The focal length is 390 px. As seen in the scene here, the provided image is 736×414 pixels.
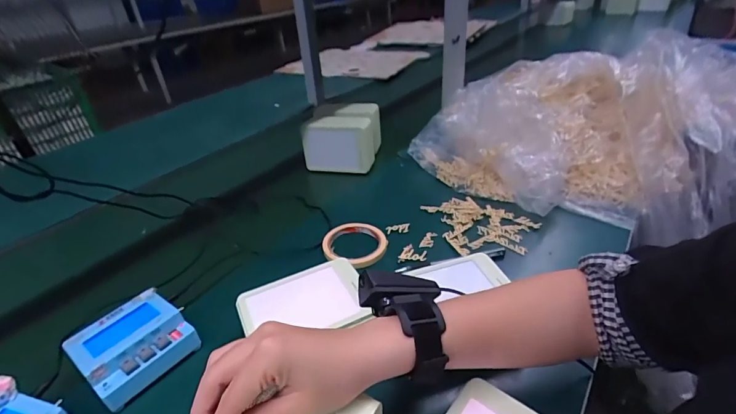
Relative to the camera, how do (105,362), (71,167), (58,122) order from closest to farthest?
(105,362)
(71,167)
(58,122)

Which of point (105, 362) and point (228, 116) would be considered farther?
point (228, 116)

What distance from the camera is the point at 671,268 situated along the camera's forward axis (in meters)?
0.272

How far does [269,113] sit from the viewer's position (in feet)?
4.273

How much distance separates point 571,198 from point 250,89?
1.055m

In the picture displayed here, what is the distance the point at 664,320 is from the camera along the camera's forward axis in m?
0.253

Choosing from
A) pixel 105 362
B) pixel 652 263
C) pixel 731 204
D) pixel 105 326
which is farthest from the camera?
pixel 731 204

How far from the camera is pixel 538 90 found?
809 mm

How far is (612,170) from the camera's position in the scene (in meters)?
0.660

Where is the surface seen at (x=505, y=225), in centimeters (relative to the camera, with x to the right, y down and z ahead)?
(21.4, 2.9, 60.7)

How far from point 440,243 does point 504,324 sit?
27.3 cm

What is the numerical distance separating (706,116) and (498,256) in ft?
1.629

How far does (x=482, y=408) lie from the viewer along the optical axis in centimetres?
32.2

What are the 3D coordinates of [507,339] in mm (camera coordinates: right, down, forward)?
(113, 107, 316)

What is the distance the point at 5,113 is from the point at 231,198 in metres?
0.894

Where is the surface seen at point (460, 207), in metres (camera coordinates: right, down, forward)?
(0.152, 0.002, 0.646)

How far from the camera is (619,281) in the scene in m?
0.292

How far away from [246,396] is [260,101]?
46.92 inches

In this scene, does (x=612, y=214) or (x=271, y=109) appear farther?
(x=271, y=109)

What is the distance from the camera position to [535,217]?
618 millimetres

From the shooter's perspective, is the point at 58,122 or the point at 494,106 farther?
the point at 58,122

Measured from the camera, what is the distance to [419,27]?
2.012 m

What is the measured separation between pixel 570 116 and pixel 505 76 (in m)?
0.211
